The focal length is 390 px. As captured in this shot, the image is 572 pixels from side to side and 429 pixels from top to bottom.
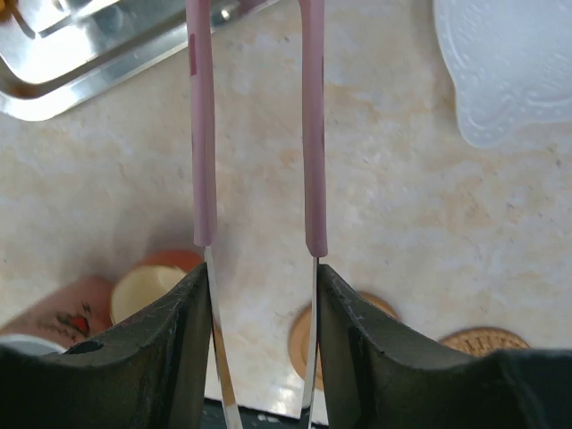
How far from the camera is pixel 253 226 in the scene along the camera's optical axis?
270mm

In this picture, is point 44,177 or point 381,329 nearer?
point 381,329

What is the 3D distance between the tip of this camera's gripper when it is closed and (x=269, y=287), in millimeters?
141

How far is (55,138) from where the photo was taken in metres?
0.247

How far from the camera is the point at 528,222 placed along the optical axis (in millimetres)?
277

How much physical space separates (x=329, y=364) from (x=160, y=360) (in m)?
0.063

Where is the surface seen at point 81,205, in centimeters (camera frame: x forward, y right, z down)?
(26.1, -14.1, -0.6)

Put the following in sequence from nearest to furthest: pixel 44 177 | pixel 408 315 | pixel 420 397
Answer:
pixel 420 397
pixel 44 177
pixel 408 315

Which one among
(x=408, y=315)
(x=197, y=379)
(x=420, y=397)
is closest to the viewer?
(x=420, y=397)

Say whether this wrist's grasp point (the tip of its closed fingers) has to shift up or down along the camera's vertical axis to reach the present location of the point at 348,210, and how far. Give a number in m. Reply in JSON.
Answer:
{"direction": "up", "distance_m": 0.024}

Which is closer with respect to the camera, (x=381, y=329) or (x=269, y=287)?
(x=381, y=329)

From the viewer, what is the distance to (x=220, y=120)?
0.248 meters

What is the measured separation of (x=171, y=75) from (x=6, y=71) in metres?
0.101

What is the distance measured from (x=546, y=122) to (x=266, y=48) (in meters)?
0.175

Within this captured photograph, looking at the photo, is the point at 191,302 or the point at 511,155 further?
the point at 511,155

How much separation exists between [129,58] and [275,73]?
0.288ft

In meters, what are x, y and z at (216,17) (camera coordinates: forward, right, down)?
(0.222, -0.040, -0.114)

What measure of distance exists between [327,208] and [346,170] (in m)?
0.029

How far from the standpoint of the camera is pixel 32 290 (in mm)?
279

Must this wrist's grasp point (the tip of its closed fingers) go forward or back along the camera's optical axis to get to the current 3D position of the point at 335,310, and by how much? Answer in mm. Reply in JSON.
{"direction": "back", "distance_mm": 39}

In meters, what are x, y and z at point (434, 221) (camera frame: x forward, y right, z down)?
(0.274, 0.105, 0.005)

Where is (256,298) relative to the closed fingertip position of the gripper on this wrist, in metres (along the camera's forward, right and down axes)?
(0.139, -0.015, 0.041)

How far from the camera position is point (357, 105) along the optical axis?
0.248 m

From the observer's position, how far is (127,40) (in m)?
0.230

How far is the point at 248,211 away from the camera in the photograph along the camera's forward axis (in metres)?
0.267

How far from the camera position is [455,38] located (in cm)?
22.4

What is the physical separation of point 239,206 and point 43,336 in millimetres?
136
